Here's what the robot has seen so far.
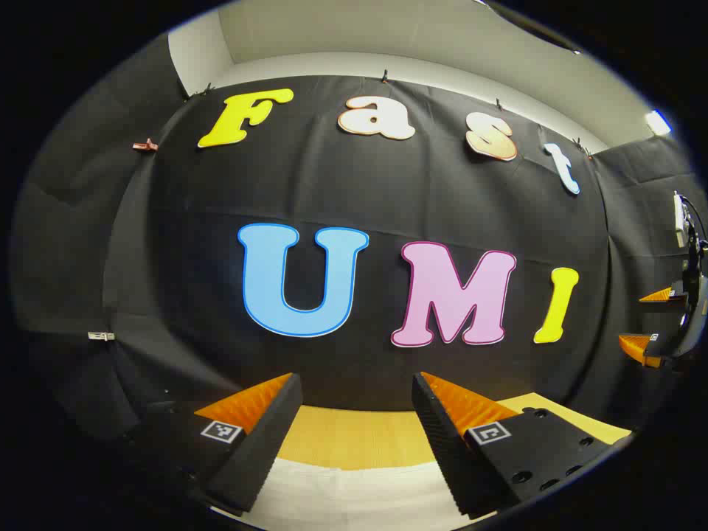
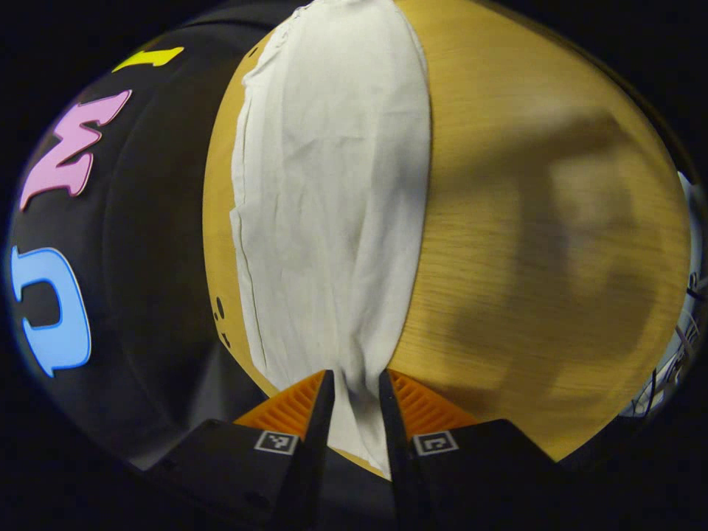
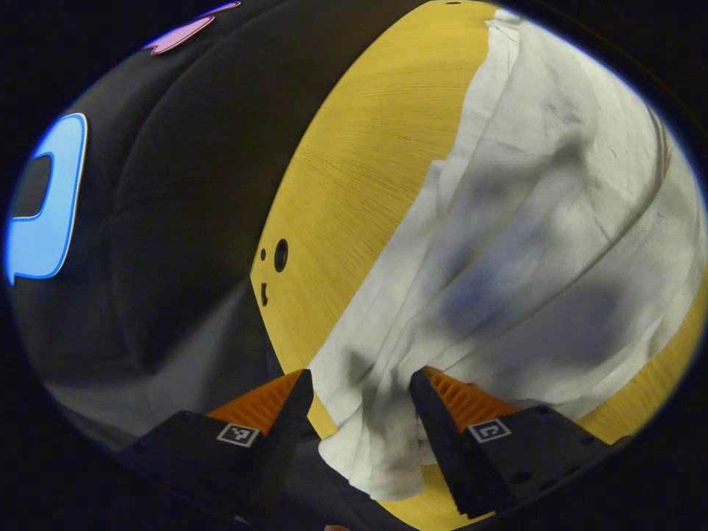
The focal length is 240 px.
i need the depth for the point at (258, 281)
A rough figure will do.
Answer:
18 inches.
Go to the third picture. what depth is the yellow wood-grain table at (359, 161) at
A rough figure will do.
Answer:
9 inches.
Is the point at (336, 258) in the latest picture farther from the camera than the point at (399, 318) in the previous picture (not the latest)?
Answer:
Yes.
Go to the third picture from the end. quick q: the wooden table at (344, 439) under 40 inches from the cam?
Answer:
Yes.
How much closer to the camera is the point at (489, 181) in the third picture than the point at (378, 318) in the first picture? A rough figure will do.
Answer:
17 inches.
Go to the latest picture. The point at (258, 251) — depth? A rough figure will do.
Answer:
19 inches.
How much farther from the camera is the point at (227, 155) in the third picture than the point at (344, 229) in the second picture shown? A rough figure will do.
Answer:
6 inches.
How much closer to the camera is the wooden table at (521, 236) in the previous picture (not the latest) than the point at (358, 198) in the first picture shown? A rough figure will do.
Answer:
18 inches.
